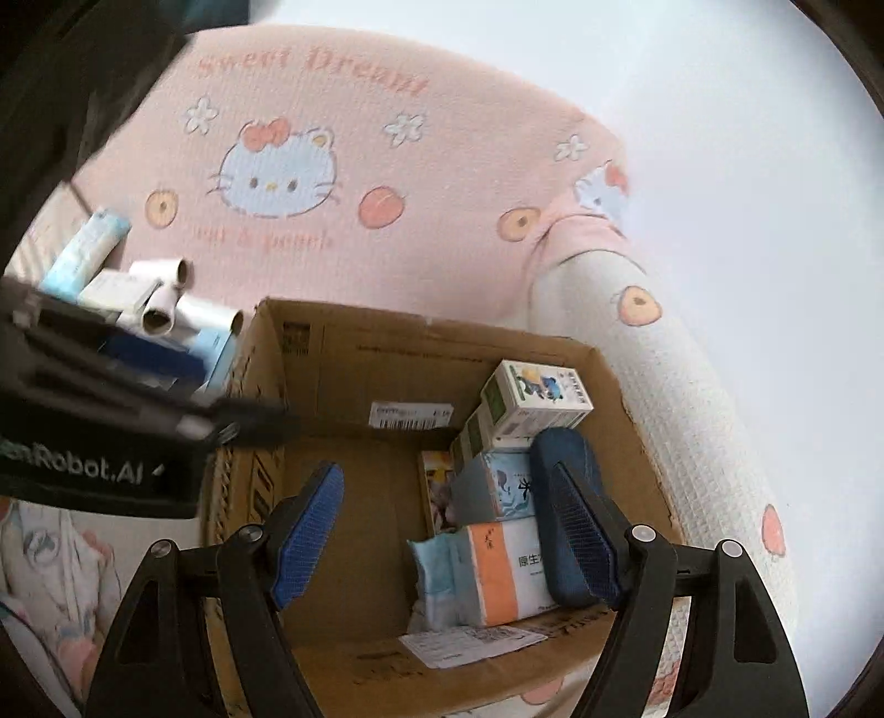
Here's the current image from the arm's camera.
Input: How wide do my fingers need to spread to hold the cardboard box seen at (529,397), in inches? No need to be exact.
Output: Best guess: 2 in.
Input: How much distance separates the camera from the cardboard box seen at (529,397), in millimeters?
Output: Approximately 264 mm.
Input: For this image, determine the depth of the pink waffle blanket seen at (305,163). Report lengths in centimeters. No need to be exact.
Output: Close to 39 cm.
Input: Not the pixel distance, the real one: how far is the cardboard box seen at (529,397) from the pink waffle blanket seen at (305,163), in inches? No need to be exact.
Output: Just about 17 in.
